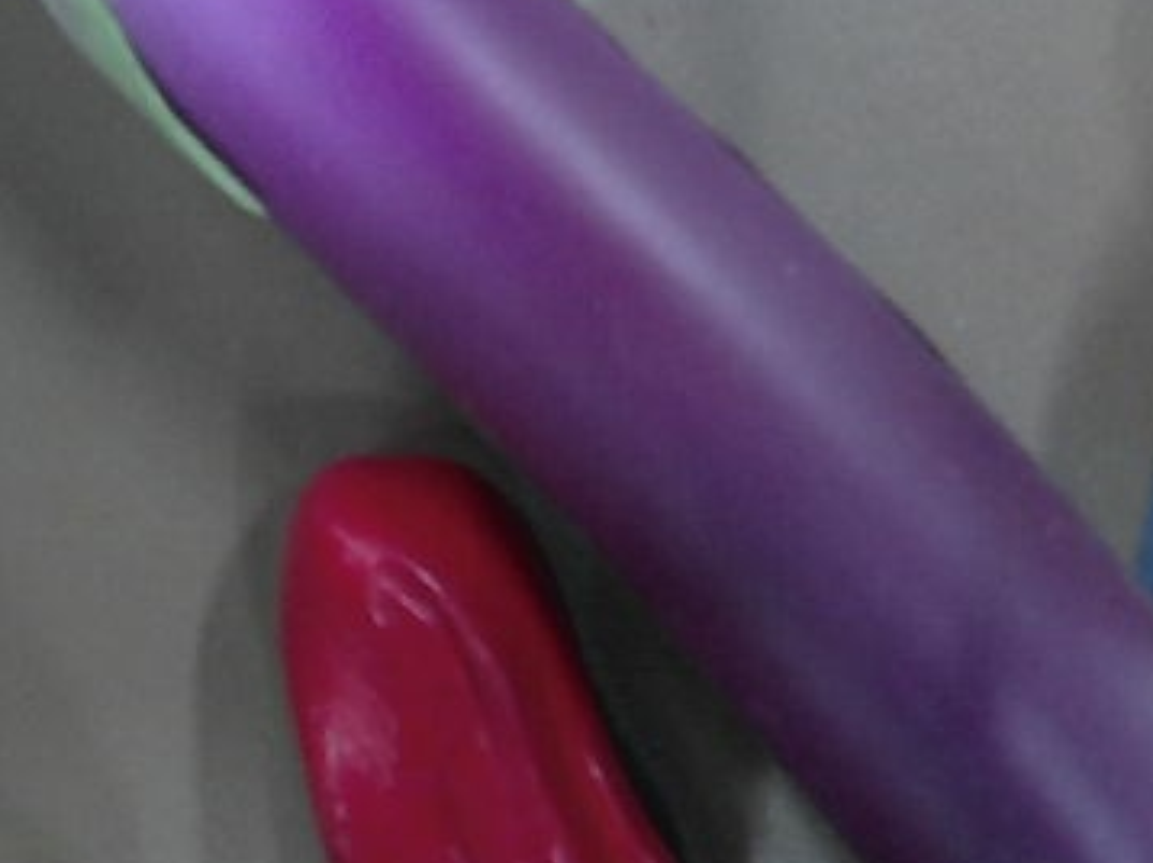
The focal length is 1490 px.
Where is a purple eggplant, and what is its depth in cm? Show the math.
Position in the image: (336, 17)
Edge pixels: (529, 473), (810, 226)
Apparent size = sqrt((810 - 529)**2 + (473 - 226)**2) = 374 px
Physical size ~ 3.5 cm
Distance = focal length * physical size / apparent size = 1490 * 3.5 / 374 = 13.9 cm
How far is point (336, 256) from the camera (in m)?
0.140
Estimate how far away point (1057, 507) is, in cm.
14.3
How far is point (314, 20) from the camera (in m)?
0.130
